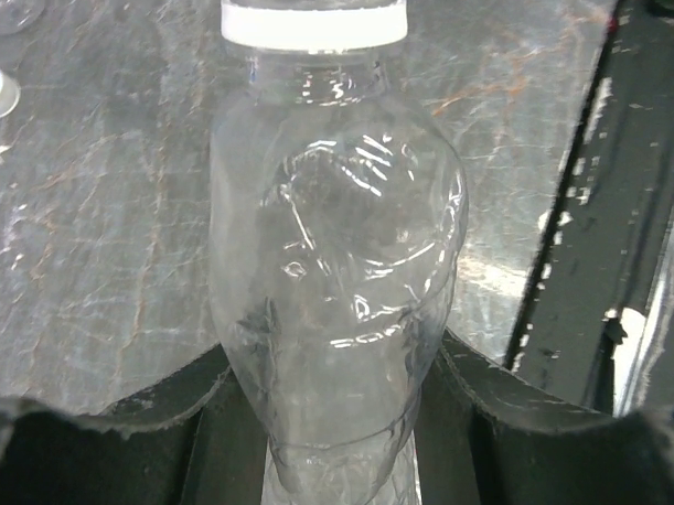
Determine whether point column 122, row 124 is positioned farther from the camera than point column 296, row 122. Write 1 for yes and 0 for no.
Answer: 1
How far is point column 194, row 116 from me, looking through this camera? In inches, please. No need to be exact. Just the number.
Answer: 12
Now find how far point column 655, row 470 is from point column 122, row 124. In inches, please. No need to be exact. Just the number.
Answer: 13
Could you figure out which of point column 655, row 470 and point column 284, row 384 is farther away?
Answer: point column 284, row 384
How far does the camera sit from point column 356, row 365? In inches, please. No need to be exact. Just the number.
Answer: 3
